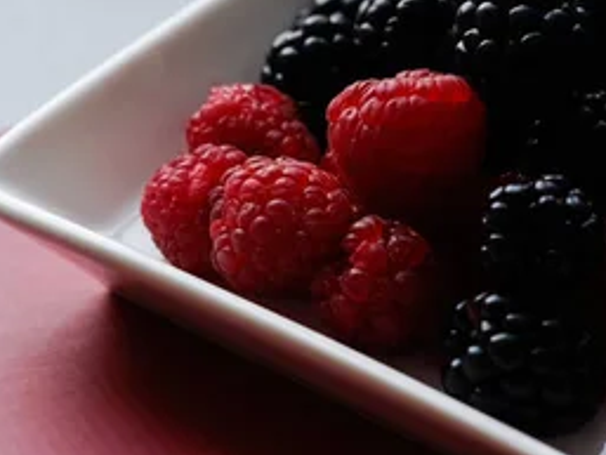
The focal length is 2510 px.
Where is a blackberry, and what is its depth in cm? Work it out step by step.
Pixel: (524, 366)
Edge pixels: (449, 328), (602, 404)
Apparent size = √((602 − 449)² + (404 − 328)²) = 171 px
Actual size ≈ 2.3 cm
Depth = focal length × actual size ÷ apparent size = 2510 × 2.3 ÷ 171 = 33.8 cm
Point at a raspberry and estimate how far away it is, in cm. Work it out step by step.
Pixel: (409, 142)
Edge pixels: (331, 147), (486, 133)
Apparent size = √((486 − 331)² + (147 − 133)²) = 156 px
Actual size ≈ 2.2 cm
Depth = focal length × actual size ÷ apparent size = 2510 × 2.2 ÷ 156 = 35.4 cm
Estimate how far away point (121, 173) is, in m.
0.393
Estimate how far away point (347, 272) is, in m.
0.351
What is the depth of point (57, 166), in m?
0.384
